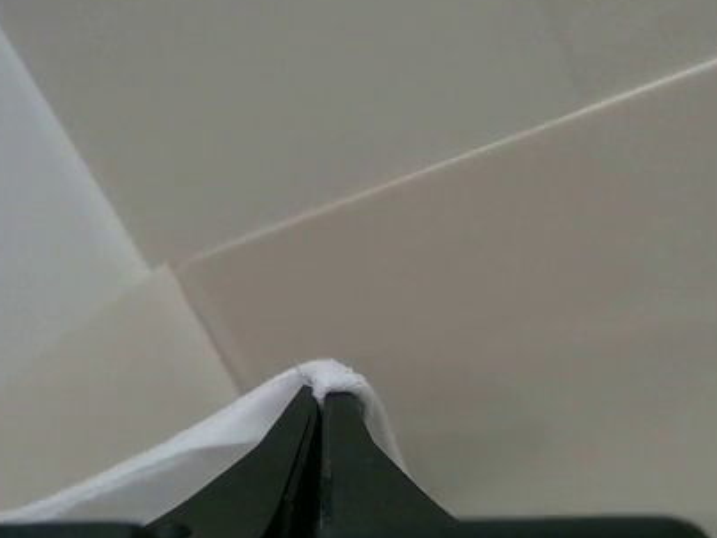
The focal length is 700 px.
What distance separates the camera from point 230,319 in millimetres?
1123

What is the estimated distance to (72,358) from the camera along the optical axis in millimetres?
924

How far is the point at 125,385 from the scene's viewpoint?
3.214 ft

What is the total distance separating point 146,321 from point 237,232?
0.625 ft

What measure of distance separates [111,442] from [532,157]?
66.3cm

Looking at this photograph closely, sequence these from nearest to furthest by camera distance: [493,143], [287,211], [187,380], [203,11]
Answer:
[493,143] → [203,11] → [287,211] → [187,380]

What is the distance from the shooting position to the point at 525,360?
2.821 feet

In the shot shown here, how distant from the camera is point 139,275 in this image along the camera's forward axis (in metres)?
1.062

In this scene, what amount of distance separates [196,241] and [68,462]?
0.370m

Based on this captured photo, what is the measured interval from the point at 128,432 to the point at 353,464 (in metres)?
0.948

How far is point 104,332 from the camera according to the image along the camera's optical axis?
970 mm

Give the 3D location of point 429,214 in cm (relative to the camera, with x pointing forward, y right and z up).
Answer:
(82.9, 8.3, 6.3)

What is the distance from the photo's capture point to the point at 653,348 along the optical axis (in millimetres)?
762

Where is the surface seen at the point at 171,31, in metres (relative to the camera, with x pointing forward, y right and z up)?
(0.899, -0.238, 0.301)

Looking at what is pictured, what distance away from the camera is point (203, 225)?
104.6cm

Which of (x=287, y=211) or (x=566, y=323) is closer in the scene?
(x=566, y=323)

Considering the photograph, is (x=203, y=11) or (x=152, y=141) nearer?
(x=203, y=11)

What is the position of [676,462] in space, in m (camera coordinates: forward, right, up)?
(0.820, 0.378, -0.230)

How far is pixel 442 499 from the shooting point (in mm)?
1080

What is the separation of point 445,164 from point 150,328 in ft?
1.692

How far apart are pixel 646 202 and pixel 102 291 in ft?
2.383

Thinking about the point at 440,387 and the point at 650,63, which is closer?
the point at 650,63

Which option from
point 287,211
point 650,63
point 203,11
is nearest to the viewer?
point 650,63
